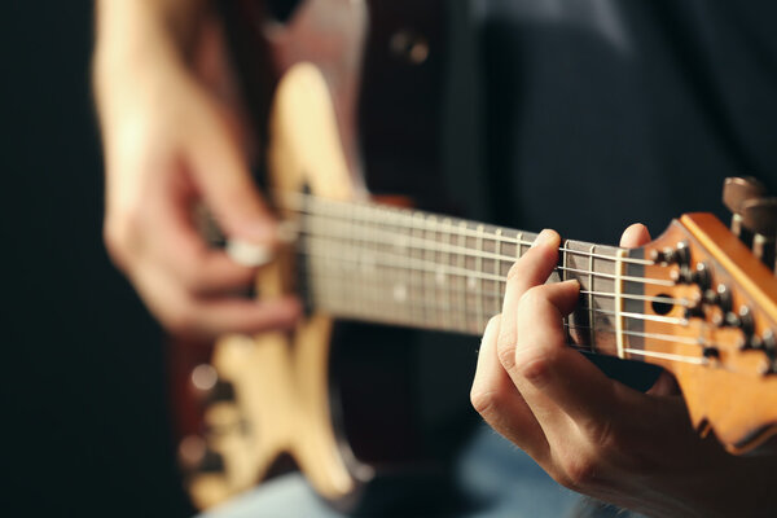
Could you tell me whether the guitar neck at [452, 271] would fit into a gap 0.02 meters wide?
no
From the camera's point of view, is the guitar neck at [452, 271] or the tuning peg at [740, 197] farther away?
the guitar neck
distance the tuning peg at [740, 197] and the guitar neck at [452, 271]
14 centimeters
